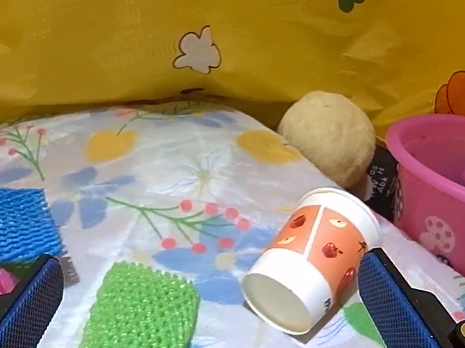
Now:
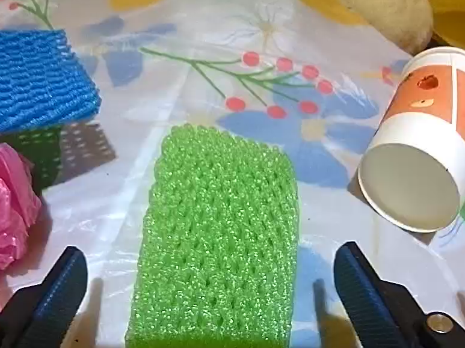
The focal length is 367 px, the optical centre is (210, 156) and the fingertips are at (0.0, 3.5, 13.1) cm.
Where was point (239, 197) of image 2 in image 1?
[144, 311]
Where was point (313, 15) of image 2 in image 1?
[248, 159]
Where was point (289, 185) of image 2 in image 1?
[186, 304]
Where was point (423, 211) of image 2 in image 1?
[294, 320]
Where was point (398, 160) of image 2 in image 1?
[265, 284]
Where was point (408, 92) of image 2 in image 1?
[284, 230]
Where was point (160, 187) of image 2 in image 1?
[98, 303]
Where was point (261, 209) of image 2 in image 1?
[158, 319]
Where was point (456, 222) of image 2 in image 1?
[338, 325]
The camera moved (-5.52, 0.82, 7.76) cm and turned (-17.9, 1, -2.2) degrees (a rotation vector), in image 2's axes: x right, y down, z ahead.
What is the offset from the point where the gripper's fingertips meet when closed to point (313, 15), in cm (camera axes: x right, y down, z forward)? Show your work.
In image 1: (248, 159)
Lens distortion: too large to triangulate
Depth ≈ 29.9 cm
Right of the camera ≈ 9.1 cm
Down from the camera ≈ -12.5 cm
From the fingertips = (right, down, depth) − fingertips = (9.1, -12.5, 29.9) − (0.0, 3.5, 13.1) = (9.1, -16.0, 16.8) cm
Between the fingers? no
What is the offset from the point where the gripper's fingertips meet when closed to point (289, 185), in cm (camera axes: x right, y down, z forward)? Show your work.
In image 1: (186, 304)
Lens distortion: small
Corrected for the turn = (186, 304) rotated by (17.9, -1, 2.2) degrees = (178, 181)
Disparity in x = 178 − 289 = -111 px
Pixels from centre = 178 − 210 = -32 px
Depth = (focal length × move right − pixels from centre × move ahead) ÷ disparity = (367 × (-5.52) − (-32) × 7.76) ÷ (-111) = (-2025.84 − (-248.32)) ÷ (-111) = -1777.52 ÷ (-111) = 16.0 cm
Right of the camera = (x − centre x) × depth ÷ focal length = (289 − 210) × 16.0 ÷ 367 = 3.4 cm
Down from the camera = (y − centre y) × depth ÷ focal length = (185 − 156) × 16.0 ÷ 367 = 1.3 cm
From the fingertips = (right, down, depth) − fingertips = (3.4, 1.3, 16.0) − (0.0, 3.5, 13.1) = (3.4, -2.2, 2.9) cm
Between the fingers? no
